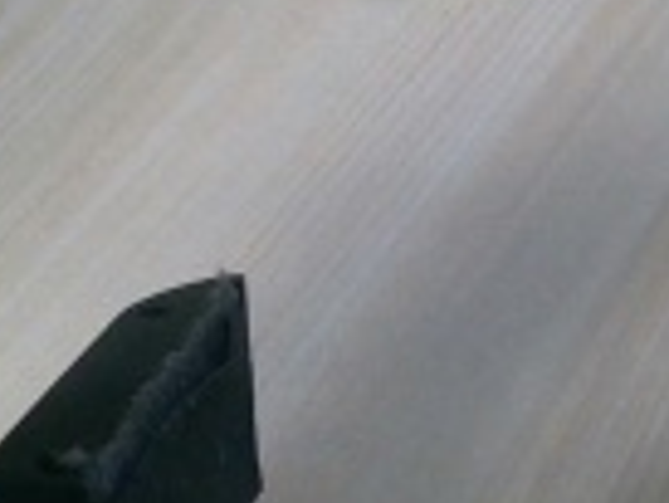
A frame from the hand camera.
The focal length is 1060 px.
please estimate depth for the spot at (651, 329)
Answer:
Close to 0.155 metres.
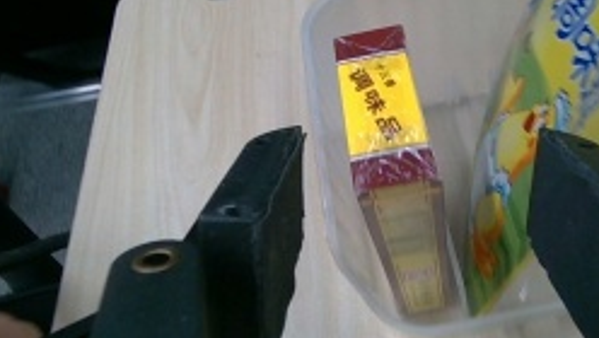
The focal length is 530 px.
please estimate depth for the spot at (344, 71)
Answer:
Close to 0.162 metres.
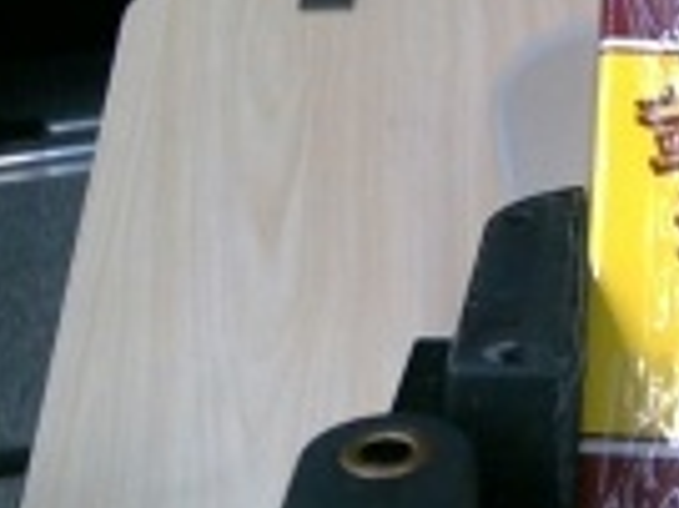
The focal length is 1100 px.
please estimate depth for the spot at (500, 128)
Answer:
Close to 0.264 metres.
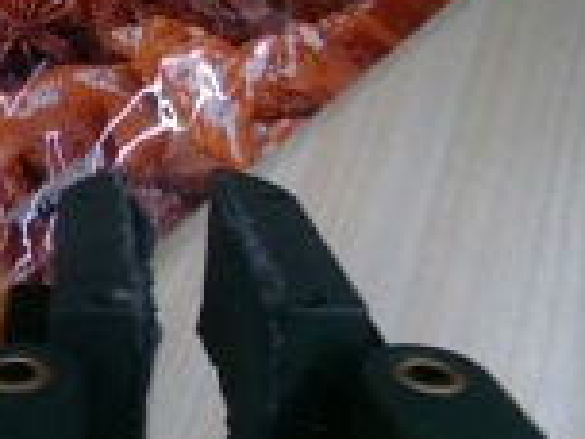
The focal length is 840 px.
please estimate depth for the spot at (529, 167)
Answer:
Close to 0.201 metres.
